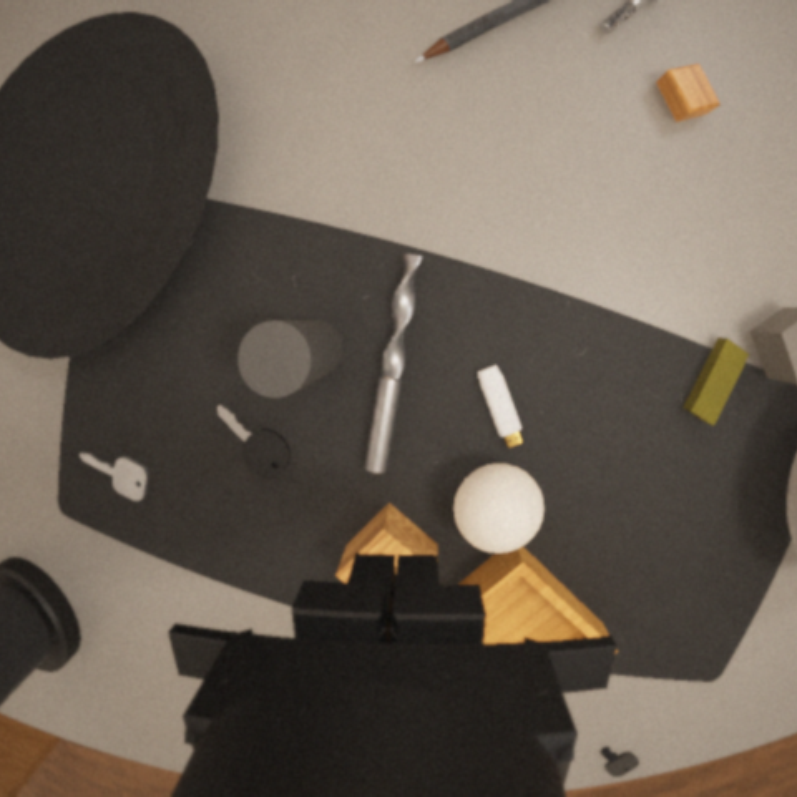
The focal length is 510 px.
> Does aligning the hand with the ball involve moving right? Reply YES or NO.
YES.
> Estimate the distance from the fingertips to the key at (259,447).
Distance is 4.7 in.
> Estimate the sideways and vertical offset of the key at (123,475) from the gripper's line of sight.
6.5 in left and 0.3 in up.
> What lateral and vertical jog brings the TCP onto the line toward the drill bit?
0.2 in left and 2.6 in up.
> What is the full left/right, up/down, forward/back move of the jaws toward the cube at (792,344)?
7.9 in right, 3.3 in up and 2.2 in forward in the hand's frame.
> Depth to the plug, please.
9.6 in from the camera.
